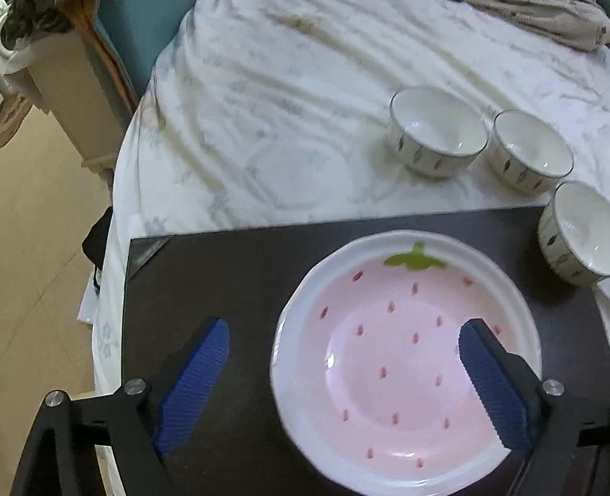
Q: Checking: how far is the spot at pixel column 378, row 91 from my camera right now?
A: 38.6 cm from the camera.
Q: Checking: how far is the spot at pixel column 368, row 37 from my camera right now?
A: 44.6 cm from the camera.
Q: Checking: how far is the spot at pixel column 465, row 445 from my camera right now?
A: 17.6 cm from the camera.
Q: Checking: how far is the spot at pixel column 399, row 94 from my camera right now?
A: 31.3 cm from the camera.
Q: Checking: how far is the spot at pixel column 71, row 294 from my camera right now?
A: 76.2 cm from the camera.
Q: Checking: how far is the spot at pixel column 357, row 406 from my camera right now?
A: 20.7 cm from the camera.
